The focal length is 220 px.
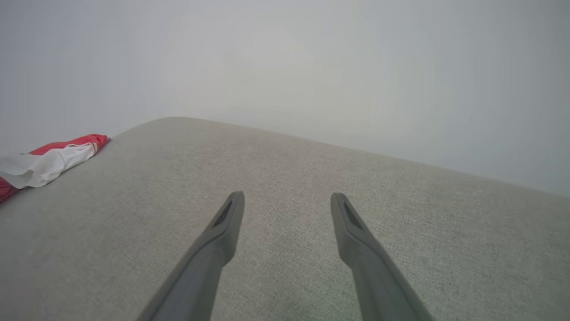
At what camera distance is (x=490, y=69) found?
0.311 metres

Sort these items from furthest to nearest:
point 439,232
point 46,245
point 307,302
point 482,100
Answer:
point 482,100 → point 46,245 → point 439,232 → point 307,302

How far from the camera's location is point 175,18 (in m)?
0.533

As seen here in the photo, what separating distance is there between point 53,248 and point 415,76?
0.545 metres

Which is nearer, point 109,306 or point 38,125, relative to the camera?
point 109,306

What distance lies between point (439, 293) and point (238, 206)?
158 mm

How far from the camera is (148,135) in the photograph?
452mm

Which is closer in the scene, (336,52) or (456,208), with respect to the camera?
(456,208)

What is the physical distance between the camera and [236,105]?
0.587 meters

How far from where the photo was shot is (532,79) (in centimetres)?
29.2

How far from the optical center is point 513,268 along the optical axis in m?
0.160

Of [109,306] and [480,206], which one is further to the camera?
[480,206]

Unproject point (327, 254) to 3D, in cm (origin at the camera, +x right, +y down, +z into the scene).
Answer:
(3.6, 7.9, 18.3)

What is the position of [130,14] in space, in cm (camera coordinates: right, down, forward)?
(-42.9, -40.4, 59.5)

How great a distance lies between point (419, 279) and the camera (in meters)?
0.160

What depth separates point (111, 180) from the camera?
32.1 centimetres

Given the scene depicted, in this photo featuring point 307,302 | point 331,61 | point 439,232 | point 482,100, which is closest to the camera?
point 307,302

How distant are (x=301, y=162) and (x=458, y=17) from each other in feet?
0.982

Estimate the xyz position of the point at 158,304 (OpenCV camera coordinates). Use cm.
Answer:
(-3.3, 3.8, 5.6)

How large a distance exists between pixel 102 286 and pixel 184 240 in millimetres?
76

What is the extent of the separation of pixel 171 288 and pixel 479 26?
0.438m

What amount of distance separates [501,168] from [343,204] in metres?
0.439

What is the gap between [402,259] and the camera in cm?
17.4
